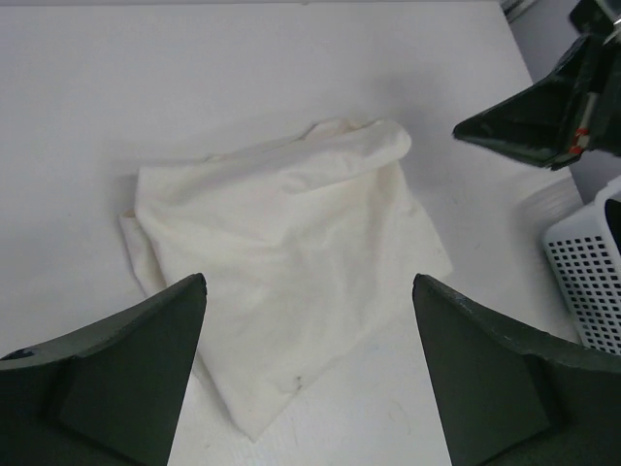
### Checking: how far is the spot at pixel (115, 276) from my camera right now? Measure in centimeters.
30.0 centimeters

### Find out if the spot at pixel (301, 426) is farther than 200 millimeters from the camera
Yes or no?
yes

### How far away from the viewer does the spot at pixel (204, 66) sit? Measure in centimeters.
37.2 centimeters

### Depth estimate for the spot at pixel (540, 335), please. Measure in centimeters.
8.8 centimeters

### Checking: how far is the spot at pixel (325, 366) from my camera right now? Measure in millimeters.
350 millimeters

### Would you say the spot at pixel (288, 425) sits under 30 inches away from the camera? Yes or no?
yes

